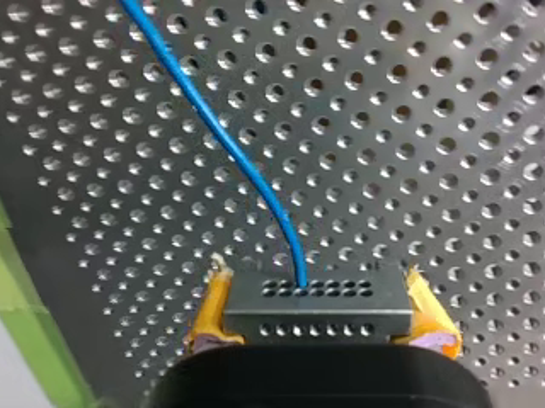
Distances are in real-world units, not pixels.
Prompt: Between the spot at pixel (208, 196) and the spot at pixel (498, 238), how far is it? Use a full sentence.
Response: The distance of the spot at pixel (498, 238) from the spot at pixel (208, 196) is about 16.3 cm.

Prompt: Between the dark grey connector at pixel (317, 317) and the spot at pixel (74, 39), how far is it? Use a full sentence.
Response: The distance of the spot at pixel (74, 39) from the dark grey connector at pixel (317, 317) is about 22.1 cm.

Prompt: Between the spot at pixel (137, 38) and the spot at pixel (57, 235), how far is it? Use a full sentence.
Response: The distance of the spot at pixel (57, 235) from the spot at pixel (137, 38) is about 14.4 cm.

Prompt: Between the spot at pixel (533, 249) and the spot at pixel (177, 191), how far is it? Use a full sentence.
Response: The distance of the spot at pixel (177, 191) from the spot at pixel (533, 249) is about 20.1 cm.

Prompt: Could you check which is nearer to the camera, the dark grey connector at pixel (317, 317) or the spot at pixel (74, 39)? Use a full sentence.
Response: Looking at the dark grey connector at pixel (317, 317) and the spot at pixel (74, 39), the camera sits closer to the dark grey connector at pixel (317, 317).

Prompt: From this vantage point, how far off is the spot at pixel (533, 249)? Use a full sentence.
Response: The range from the camera to the spot at pixel (533, 249) is 27.0 cm.

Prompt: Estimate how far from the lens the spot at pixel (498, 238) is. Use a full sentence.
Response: The spot at pixel (498, 238) is at a depth of 27.2 cm.

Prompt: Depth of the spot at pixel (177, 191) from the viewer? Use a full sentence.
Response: The distance from the camera to the spot at pixel (177, 191) is 30.0 cm.

